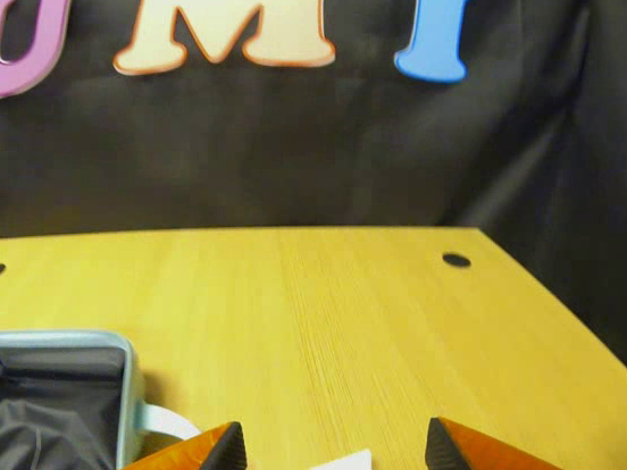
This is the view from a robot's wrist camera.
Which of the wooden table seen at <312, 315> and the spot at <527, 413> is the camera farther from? The wooden table seen at <312, 315>
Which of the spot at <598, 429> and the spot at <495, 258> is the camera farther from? The spot at <495, 258>
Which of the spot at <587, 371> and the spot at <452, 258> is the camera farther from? The spot at <452, 258>
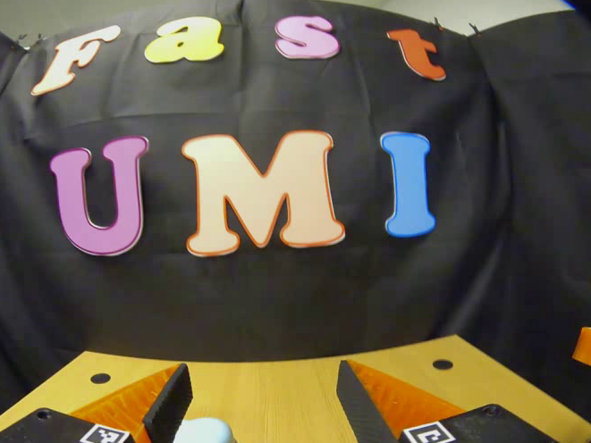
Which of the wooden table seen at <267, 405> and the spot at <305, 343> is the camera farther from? The spot at <305, 343>
